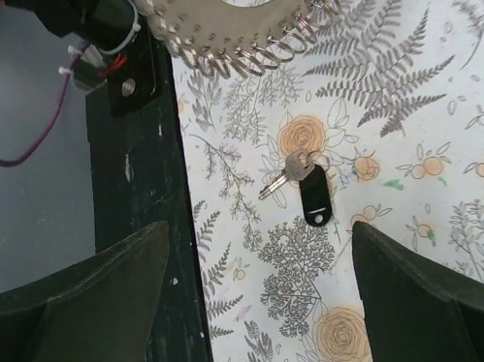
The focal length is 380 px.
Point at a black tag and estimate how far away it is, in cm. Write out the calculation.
Location: (314, 189)
Edge pixels: (311, 171), (320, 225)
Size in the image = √((320 - 311)² + (225 - 171)²) = 55 px
Actual size ≈ 4.1 cm
Distance = focal length · actual size / size in the image = 380 · 4.1 / 55 = 28.3 cm
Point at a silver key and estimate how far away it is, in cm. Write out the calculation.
Location: (295, 171)
Edge pixels: (265, 199), (310, 153)
Size in the image = √((310 - 265)² + (199 - 153)²) = 64 px
Actual size ≈ 5.0 cm
Distance = focal length · actual size / size in the image = 380 · 5.0 / 64 = 29.7 cm
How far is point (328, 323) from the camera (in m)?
0.259
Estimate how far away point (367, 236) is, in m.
0.127
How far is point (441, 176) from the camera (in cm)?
24.5
